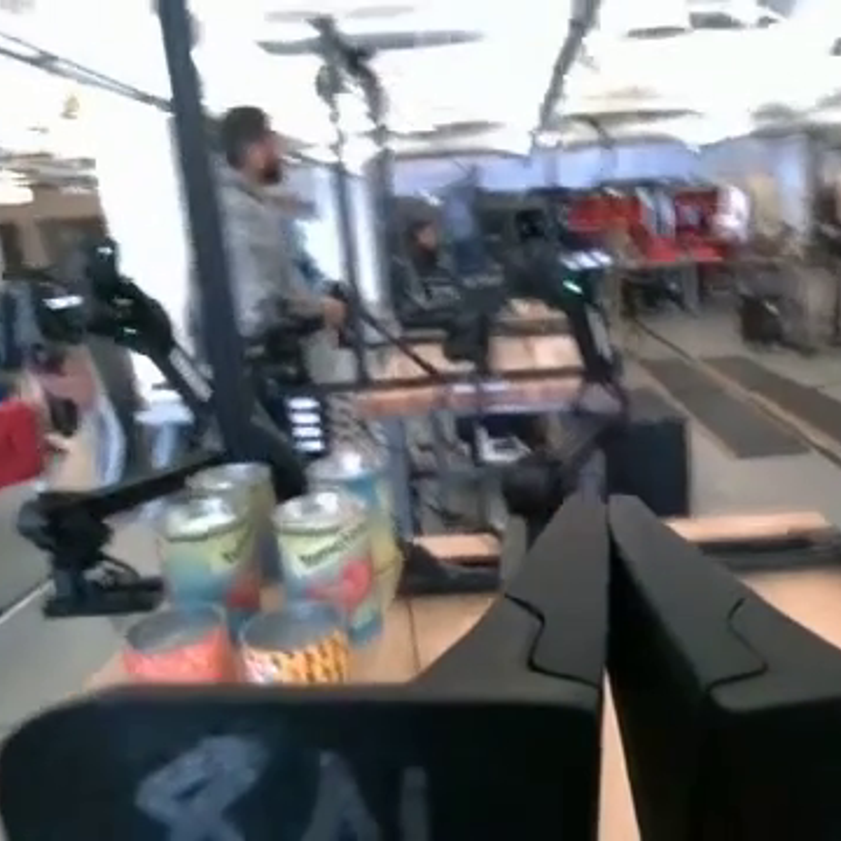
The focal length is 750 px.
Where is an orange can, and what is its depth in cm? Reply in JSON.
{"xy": [176, 652], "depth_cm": 44.6}
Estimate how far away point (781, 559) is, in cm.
94.3
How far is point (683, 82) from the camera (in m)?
5.328
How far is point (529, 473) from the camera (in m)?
0.934
